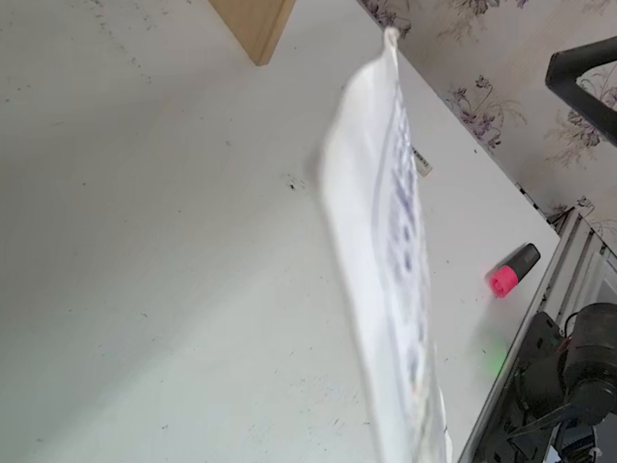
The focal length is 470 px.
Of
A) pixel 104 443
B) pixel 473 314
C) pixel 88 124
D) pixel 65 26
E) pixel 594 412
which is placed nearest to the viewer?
pixel 104 443

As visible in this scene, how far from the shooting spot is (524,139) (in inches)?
26.26

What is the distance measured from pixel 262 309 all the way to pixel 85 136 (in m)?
0.177

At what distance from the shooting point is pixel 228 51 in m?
0.515

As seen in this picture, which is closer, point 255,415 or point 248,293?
point 255,415

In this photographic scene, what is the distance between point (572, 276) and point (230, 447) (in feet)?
1.577

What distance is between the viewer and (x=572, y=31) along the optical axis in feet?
1.842

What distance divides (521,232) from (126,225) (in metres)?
0.440

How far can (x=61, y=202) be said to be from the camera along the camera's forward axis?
390 millimetres

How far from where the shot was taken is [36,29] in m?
0.446

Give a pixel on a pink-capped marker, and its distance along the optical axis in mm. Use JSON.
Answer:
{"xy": [508, 276], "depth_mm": 509}

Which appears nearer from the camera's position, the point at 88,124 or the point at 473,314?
the point at 88,124

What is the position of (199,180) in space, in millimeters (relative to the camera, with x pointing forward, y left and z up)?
(437, 83, 39)

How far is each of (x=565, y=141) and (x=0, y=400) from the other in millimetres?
657

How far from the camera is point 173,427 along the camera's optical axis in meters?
0.346

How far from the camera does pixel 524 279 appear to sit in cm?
54.2

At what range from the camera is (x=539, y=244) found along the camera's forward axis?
58.2 cm

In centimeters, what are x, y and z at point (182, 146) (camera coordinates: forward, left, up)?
(44.7, 9.7, 6.5)

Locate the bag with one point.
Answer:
(393, 281)
